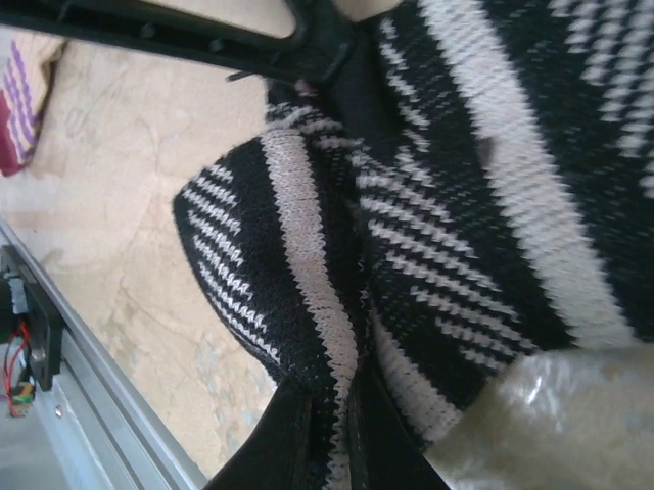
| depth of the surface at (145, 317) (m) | 0.22 |
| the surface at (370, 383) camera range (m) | 0.08 |
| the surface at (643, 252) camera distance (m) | 0.07 |
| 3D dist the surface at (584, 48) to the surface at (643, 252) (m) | 0.04 |
